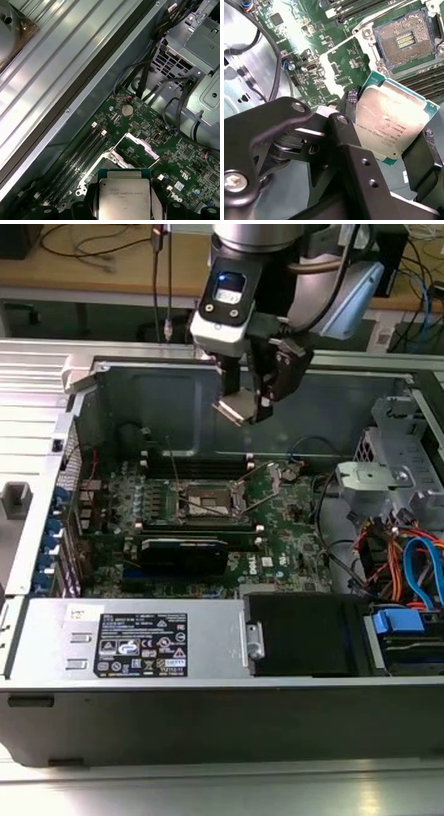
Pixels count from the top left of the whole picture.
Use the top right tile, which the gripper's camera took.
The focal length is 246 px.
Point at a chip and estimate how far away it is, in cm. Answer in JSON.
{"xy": [395, 119], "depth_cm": 14.7}
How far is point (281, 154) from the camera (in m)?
0.102
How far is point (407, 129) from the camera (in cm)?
15.1
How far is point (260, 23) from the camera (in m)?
0.264
